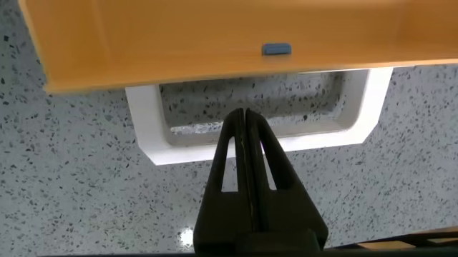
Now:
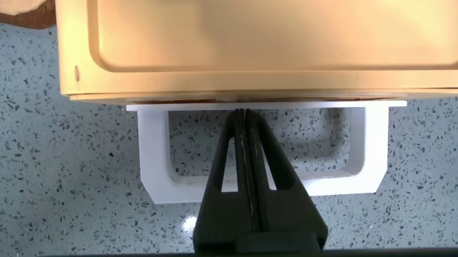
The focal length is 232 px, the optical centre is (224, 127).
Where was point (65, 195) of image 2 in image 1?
out of view
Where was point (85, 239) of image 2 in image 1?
out of view
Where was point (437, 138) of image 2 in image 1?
out of view
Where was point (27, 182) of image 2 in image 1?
out of view
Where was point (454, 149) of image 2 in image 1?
out of view
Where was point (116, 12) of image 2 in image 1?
out of view
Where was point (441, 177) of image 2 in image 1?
out of view
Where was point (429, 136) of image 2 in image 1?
out of view
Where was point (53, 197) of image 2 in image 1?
out of view
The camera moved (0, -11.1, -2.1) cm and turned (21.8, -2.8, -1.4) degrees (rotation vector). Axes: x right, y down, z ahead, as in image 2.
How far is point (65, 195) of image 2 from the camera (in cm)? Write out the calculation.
Match in image 1: out of view, so can't triangulate
Estimated depth ≈ 16.4 cm
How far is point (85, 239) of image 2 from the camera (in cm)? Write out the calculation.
Match in image 1: out of view, so can't triangulate
Estimated depth ≈ 16.6 cm
